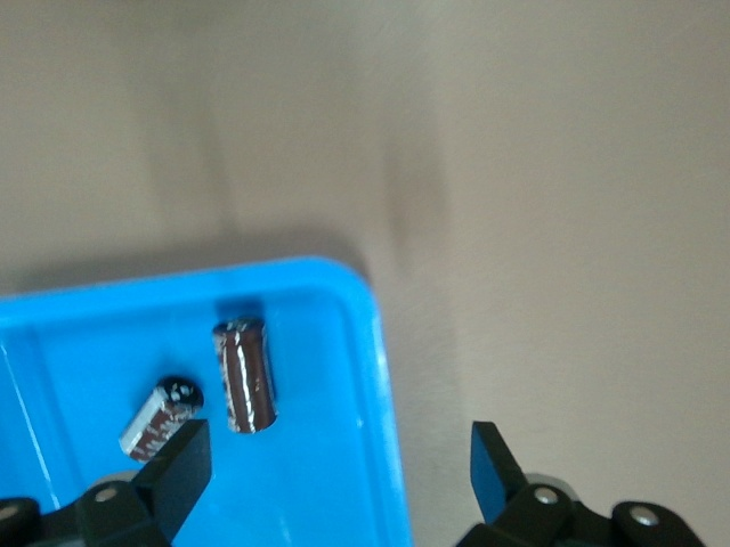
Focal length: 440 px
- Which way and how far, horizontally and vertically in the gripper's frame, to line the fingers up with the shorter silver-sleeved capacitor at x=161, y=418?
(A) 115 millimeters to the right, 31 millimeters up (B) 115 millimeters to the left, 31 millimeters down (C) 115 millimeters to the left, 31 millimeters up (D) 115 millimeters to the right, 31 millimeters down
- B
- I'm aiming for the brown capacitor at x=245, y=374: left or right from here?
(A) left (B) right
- A
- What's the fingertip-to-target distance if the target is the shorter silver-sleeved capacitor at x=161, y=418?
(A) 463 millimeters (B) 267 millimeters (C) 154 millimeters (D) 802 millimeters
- C
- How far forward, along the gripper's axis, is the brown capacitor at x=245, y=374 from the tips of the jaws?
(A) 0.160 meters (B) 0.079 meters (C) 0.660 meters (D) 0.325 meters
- B
